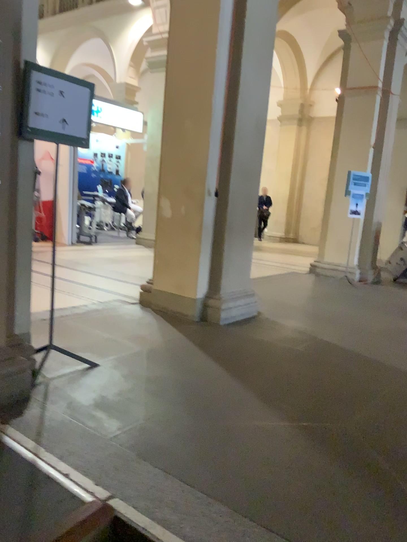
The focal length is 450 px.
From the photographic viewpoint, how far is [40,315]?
3.85 meters

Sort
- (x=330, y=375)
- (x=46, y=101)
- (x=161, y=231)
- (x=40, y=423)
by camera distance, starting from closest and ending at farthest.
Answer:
1. (x=40, y=423)
2. (x=46, y=101)
3. (x=330, y=375)
4. (x=161, y=231)

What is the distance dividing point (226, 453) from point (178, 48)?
3.64 metres

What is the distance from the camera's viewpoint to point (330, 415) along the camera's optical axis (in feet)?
8.43

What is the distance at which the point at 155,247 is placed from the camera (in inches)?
182

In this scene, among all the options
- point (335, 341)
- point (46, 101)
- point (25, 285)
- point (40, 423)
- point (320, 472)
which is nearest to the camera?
point (320, 472)

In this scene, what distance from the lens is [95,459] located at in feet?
6.40

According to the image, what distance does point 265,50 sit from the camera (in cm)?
414

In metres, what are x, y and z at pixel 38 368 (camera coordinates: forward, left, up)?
(2.82, 1.04, -0.62)

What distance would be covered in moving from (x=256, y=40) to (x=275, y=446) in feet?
11.5

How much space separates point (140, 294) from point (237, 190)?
1508mm

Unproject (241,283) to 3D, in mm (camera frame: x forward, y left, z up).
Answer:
(4656, -385, -148)

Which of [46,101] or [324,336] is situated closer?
[46,101]

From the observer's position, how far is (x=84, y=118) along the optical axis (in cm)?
280

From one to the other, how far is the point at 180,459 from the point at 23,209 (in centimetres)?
163

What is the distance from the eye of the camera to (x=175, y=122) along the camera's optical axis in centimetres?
429

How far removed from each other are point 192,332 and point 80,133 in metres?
1.98

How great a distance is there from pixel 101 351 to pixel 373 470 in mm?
1980

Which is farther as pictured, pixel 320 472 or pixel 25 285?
pixel 25 285

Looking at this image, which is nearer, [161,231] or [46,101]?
[46,101]

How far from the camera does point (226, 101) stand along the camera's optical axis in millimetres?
4121

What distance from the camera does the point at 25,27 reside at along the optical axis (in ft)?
8.15

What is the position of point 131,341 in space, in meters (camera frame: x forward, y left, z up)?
(3.60, 0.58, -0.57)
